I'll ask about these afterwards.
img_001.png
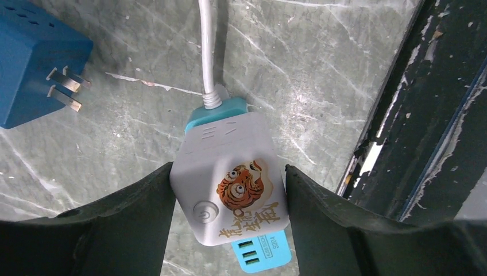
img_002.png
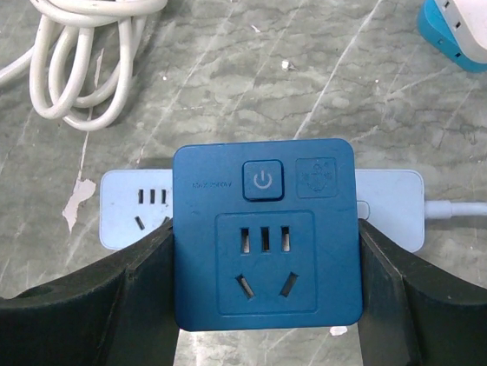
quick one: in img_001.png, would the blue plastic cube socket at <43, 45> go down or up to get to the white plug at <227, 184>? down
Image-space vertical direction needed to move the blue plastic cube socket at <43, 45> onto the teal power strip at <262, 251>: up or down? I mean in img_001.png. down
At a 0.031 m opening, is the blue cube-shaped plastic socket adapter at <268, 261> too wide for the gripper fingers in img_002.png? yes
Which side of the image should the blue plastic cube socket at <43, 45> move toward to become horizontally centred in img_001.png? right
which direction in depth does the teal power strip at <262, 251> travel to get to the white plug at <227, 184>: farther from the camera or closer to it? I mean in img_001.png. closer
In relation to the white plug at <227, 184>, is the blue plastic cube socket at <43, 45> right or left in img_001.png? left
